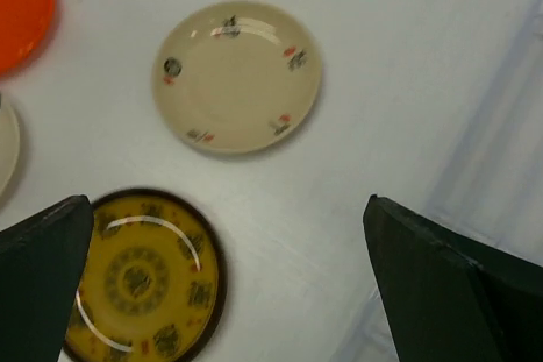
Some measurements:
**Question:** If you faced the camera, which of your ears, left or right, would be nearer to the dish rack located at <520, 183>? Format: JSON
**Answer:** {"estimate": "left"}

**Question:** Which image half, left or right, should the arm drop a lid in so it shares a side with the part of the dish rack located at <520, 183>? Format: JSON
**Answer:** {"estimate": "right"}

